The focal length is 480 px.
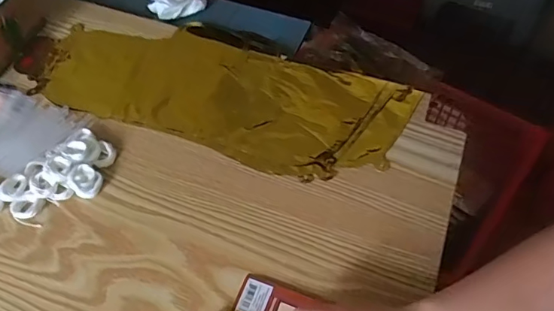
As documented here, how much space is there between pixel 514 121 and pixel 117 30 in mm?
719

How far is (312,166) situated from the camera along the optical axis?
49.0 cm

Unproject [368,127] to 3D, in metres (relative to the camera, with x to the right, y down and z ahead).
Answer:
(0.095, -0.030, 0.526)

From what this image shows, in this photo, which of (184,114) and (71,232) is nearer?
(71,232)

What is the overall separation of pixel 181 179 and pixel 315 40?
1.960 ft

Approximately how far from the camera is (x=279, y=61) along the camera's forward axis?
58.5 cm

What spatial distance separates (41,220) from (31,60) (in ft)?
0.782

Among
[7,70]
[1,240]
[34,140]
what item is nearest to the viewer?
[1,240]

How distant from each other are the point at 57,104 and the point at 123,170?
0.421 feet

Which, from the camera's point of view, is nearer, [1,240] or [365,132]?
[1,240]

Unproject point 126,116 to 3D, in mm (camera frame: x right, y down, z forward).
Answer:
(-167, -44, 517)

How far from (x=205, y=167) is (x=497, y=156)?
0.687m

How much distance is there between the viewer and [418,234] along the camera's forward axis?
455 mm

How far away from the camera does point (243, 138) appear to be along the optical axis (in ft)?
1.659

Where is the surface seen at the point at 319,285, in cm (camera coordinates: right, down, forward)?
(3.5, 11.0, 42.0)

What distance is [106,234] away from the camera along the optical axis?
434mm

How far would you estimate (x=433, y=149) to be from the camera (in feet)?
1.692

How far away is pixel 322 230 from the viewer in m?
0.451

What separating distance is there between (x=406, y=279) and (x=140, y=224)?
0.240 m

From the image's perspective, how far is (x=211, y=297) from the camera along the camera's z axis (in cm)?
40.5

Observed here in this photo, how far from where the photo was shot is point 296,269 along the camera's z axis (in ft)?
1.400

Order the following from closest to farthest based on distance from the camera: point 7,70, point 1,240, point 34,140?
point 1,240, point 34,140, point 7,70

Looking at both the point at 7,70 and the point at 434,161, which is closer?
the point at 434,161
